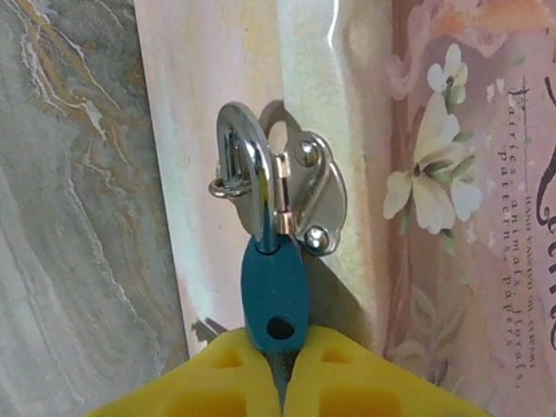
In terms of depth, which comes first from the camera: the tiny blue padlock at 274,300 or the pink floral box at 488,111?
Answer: That would be the tiny blue padlock.
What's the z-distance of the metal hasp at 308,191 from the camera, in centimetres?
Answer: The camera is 9.2 centimetres from the metal hasp at 308,191.
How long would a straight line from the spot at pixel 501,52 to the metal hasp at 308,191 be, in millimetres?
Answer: I get 55 millimetres.
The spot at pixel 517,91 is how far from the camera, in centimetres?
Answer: I'd estimate 11.5 centimetres.
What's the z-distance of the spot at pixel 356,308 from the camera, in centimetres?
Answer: It's roughly 9.4 centimetres from the lens.
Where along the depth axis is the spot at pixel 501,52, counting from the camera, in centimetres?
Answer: It's roughly 10.9 centimetres from the lens.
